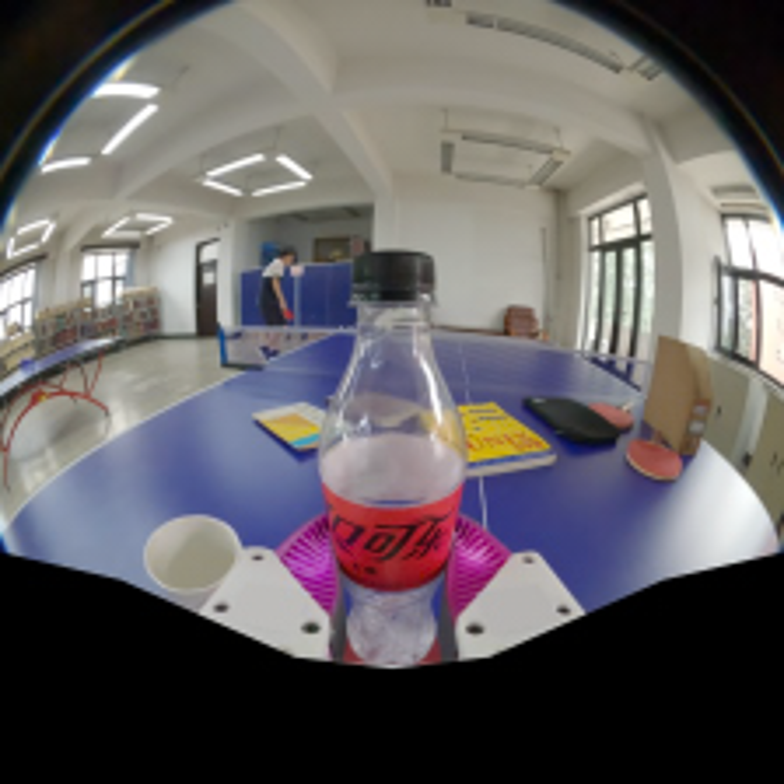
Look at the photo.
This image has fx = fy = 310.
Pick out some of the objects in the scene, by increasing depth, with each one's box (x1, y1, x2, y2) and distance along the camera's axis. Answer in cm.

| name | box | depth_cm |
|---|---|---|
| white paper cup | [144, 514, 242, 609] | 19.2 |
| yellow book | [458, 402, 556, 476] | 52.9 |
| yellow book | [252, 402, 326, 452] | 59.2 |
| red table tennis paddle | [592, 402, 634, 430] | 64.3 |

